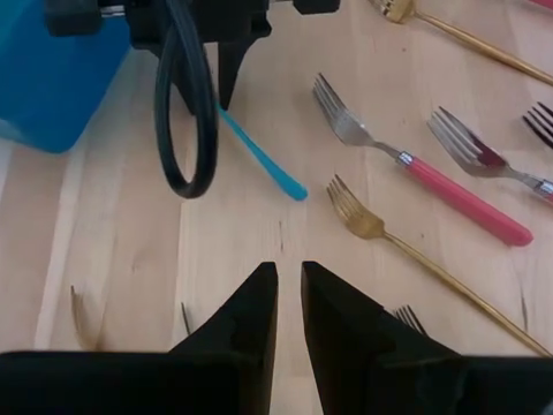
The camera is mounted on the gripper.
the surface at 296,209 depth	28 cm
the surface at 326,73 depth	32 cm
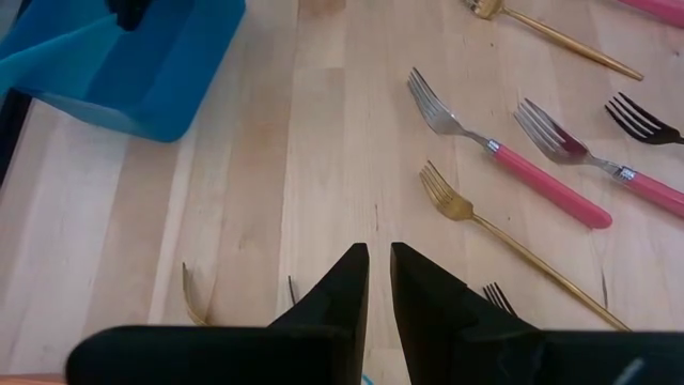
the surface at 291,293 depth	26 cm
the surface at 604,125 depth	29 cm
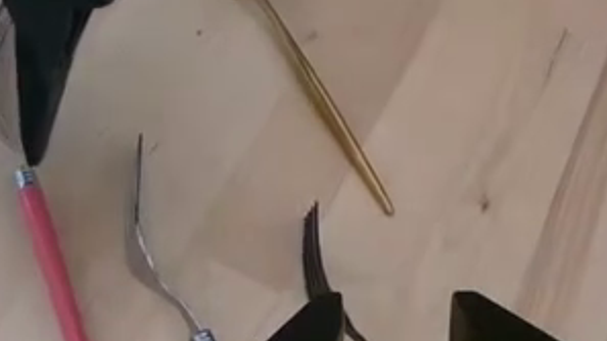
the surface at 19,160 depth	29 cm
the surface at 507,284 depth	30 cm
